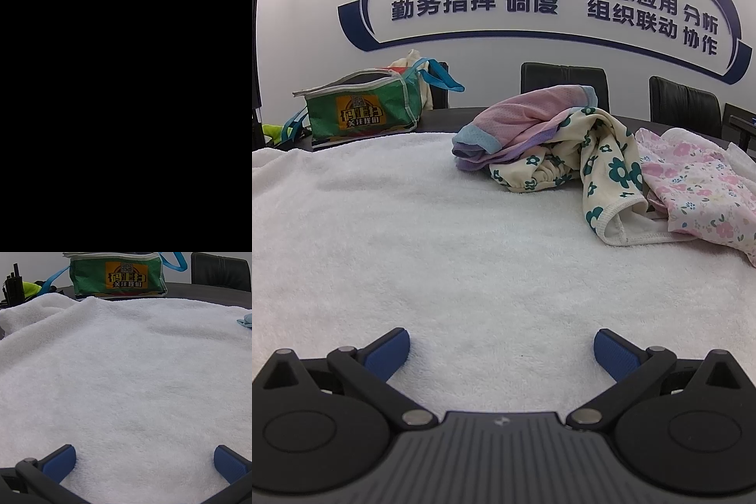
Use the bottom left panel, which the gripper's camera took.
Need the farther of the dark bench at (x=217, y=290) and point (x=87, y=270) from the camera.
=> The more distant is the dark bench at (x=217, y=290).
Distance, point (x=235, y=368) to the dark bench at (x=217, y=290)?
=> Roughly 658mm.
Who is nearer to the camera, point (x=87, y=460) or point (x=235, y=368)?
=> That would be point (x=87, y=460).
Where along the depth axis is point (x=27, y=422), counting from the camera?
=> Around 180mm.
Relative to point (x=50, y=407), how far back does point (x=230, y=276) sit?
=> Roughly 1159mm farther from the camera.
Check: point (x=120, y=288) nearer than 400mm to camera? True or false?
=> False
